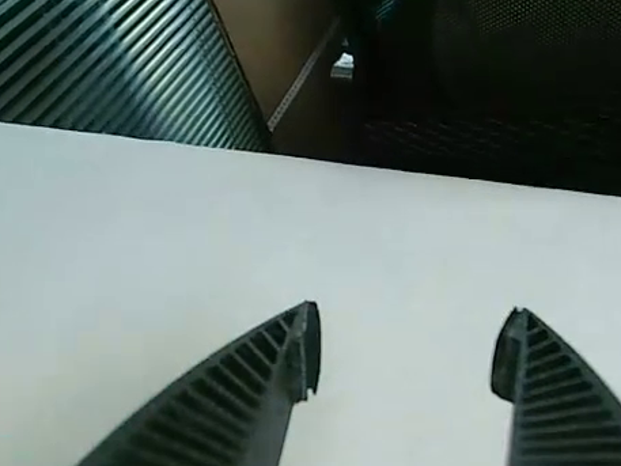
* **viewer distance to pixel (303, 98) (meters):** 1.493
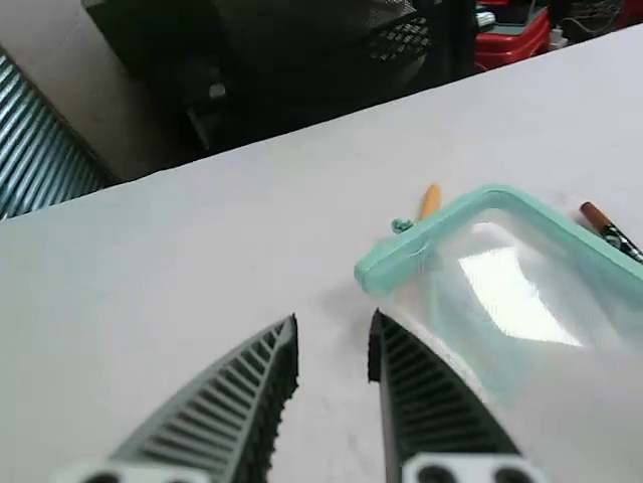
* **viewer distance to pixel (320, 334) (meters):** 0.299
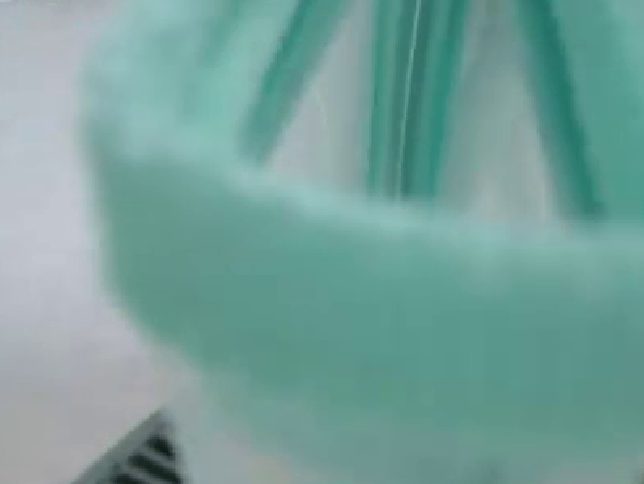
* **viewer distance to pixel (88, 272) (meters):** 0.299
